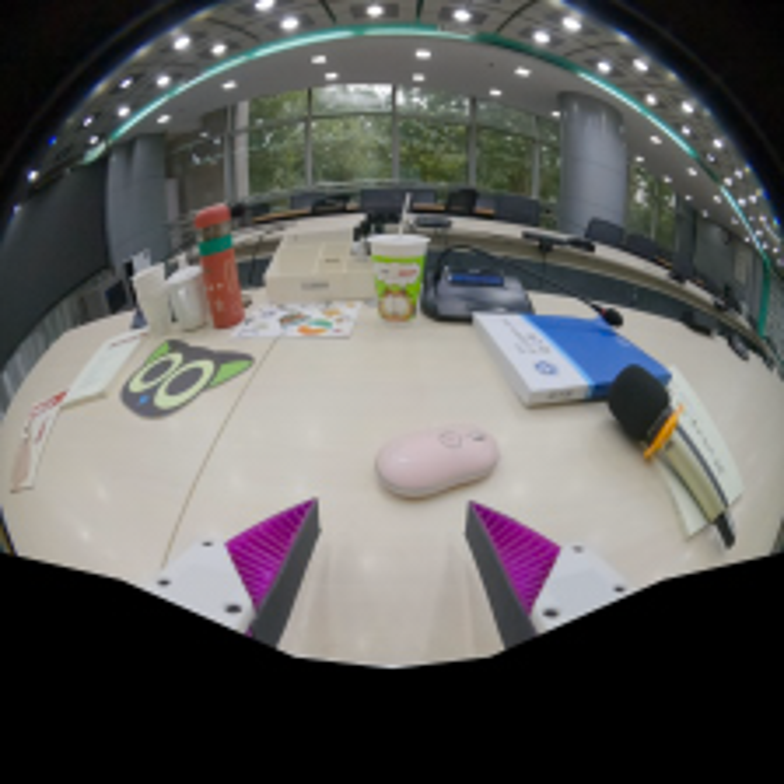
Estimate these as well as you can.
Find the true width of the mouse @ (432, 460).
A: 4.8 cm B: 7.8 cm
A
